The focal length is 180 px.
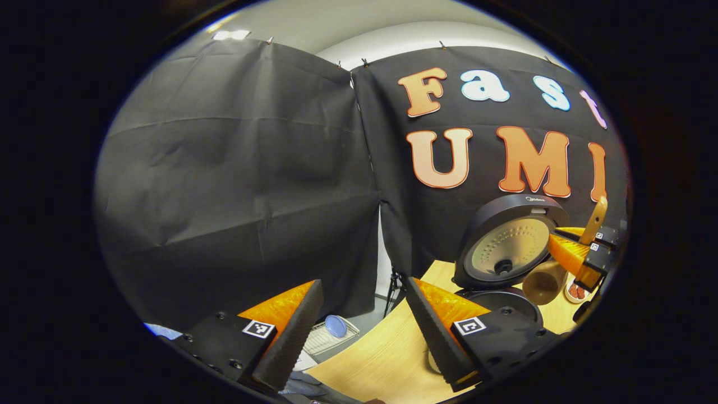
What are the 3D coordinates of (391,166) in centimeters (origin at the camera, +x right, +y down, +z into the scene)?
(17.9, -23.3, 98.5)

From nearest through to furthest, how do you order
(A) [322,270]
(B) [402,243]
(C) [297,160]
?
(C) [297,160], (A) [322,270], (B) [402,243]

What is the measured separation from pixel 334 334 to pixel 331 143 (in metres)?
1.251

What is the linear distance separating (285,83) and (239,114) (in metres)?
0.303

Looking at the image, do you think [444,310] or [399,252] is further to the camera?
[399,252]

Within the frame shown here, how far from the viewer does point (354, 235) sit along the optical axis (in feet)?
2.927

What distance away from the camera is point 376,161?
1011 millimetres

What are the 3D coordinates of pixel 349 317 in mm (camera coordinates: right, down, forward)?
(-81, 1013, 1133)

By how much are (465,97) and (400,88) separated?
394 mm

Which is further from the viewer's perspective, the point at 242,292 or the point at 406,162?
the point at 406,162

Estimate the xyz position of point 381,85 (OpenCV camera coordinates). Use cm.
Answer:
(13.5, -83.8, 89.4)

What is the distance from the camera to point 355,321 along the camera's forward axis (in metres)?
1.195

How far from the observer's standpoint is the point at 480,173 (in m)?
0.651

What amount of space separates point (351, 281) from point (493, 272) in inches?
33.71

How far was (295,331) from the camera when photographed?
0.239 feet

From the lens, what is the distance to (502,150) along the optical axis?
1.799ft

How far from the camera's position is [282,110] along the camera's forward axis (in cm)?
56.2

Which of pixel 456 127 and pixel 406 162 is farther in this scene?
pixel 406 162

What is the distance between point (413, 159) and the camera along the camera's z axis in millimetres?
894

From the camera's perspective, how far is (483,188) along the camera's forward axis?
65.6cm

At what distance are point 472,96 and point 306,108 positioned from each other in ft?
2.558

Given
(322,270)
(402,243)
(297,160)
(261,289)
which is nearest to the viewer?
(261,289)

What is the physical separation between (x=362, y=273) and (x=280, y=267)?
2.103 ft
